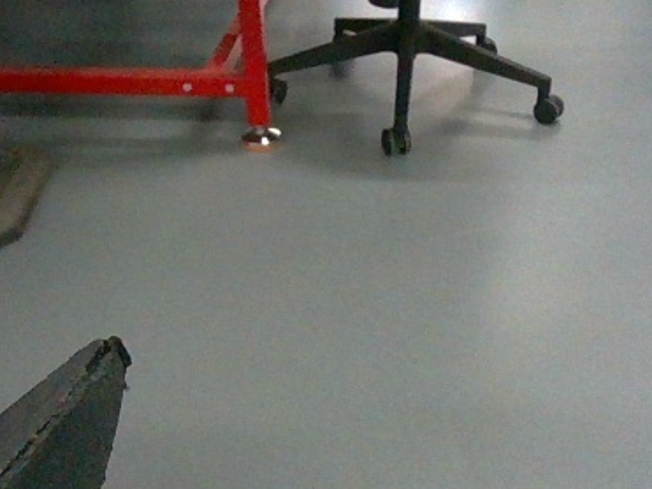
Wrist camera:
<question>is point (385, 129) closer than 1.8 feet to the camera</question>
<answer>no</answer>
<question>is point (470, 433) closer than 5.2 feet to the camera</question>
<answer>yes</answer>
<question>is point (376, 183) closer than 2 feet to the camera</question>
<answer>no</answer>
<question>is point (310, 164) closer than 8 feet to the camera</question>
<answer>yes</answer>
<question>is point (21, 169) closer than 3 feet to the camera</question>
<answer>no</answer>
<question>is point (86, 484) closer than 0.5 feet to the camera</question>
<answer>yes</answer>
